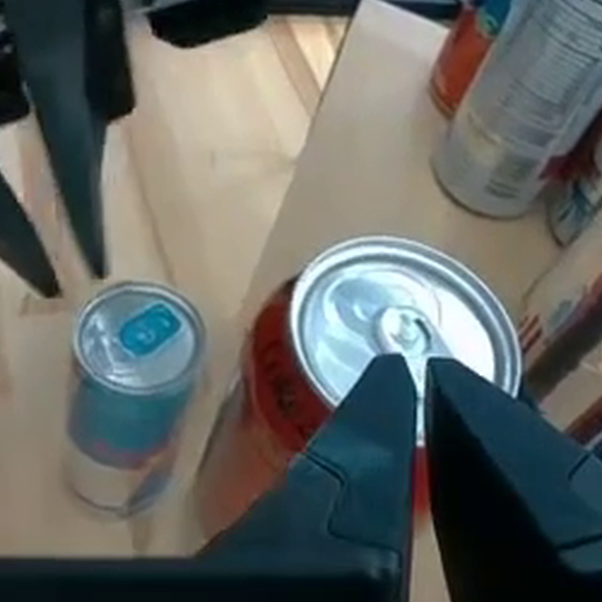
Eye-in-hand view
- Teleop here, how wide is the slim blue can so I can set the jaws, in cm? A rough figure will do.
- 5 centimeters
